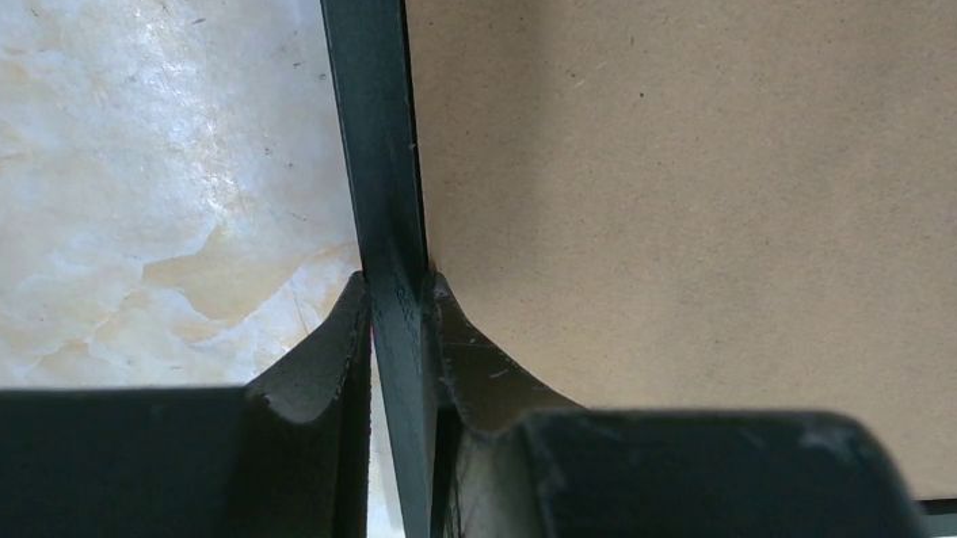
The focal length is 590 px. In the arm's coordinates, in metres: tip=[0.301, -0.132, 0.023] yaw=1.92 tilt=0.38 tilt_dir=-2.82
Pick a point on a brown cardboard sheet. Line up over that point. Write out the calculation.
Brown cardboard sheet: pixel (687, 46)
Going straight down, the gripper lands at: (399, 272)
Gap right in the picture ~ 0.061 m
Gap up in the picture ~ 0.061 m
Picture right, in the arm's axes = (cos(yaw), sin(yaw)) = (cos(1.92), sin(1.92)) = (-0.342, 0.940)
Picture up, in the arm's axes = (-sin(yaw), cos(yaw)) = (-0.940, -0.342)
Move = gap right * picture right + gap up * picture up = 0.061 * (-0.342, 0.940) + 0.061 * (-0.940, -0.342) = (-0.078, 0.036) m
New position = tip + move = (0.301, -0.132) + (-0.078, 0.036) = (0.223, -0.096) m
Length of the move = sqrt((-0.078)**2 + 0.036**2) = 0.086 m
Lined up before moving (within 0.02 m)? 0.086 >= 0.02, so no
